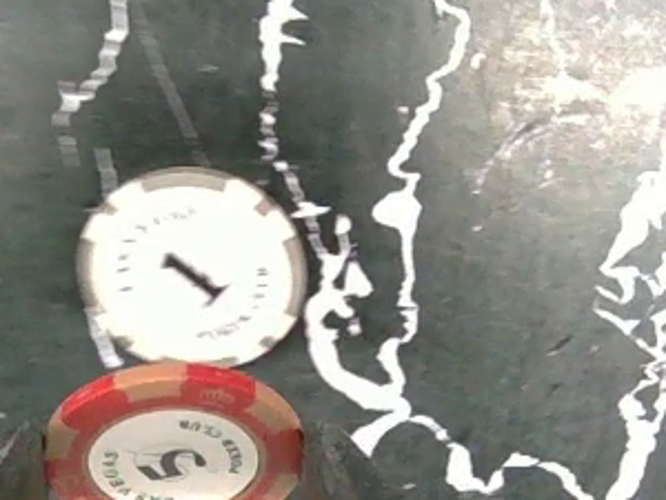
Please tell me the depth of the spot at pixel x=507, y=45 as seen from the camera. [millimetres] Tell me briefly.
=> Measured from the camera, the spot at pixel x=507, y=45 is 156 mm away.
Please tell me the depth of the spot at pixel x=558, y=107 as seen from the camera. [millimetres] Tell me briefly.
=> Measured from the camera, the spot at pixel x=558, y=107 is 160 mm away.
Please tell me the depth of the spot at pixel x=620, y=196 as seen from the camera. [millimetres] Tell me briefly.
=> Measured from the camera, the spot at pixel x=620, y=196 is 166 mm away.
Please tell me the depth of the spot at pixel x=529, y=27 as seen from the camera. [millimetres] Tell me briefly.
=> Measured from the camera, the spot at pixel x=529, y=27 is 154 mm away.
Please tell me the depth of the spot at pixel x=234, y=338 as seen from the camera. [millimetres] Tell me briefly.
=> Measured from the camera, the spot at pixel x=234, y=338 is 177 mm away.
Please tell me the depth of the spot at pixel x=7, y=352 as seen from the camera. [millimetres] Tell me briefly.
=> Measured from the camera, the spot at pixel x=7, y=352 is 183 mm away.
